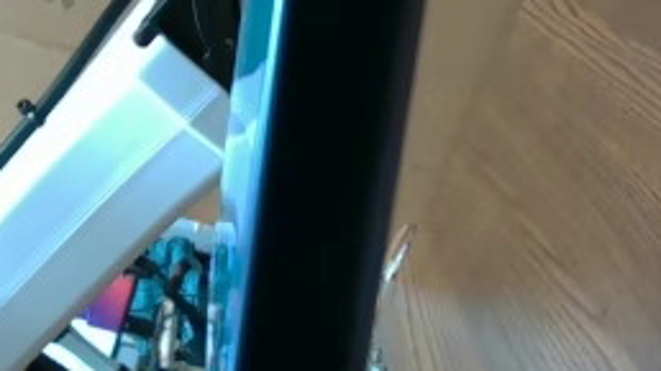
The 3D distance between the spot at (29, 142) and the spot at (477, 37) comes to 67.0 cm.
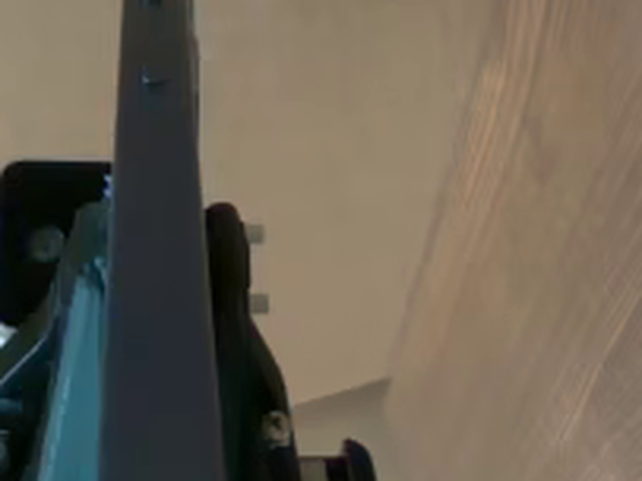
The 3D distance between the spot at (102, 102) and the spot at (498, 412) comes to 36.3 cm.
